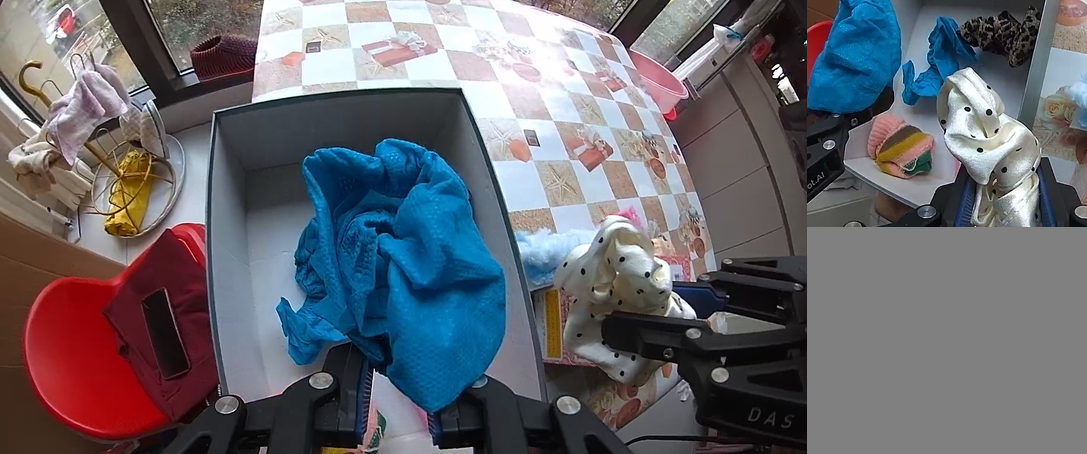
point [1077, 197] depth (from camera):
83 mm
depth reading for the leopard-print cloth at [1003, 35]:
235 mm
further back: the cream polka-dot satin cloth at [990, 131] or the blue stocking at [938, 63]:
The blue stocking
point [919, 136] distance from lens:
305 mm
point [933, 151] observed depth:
324 mm
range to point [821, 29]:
641 mm
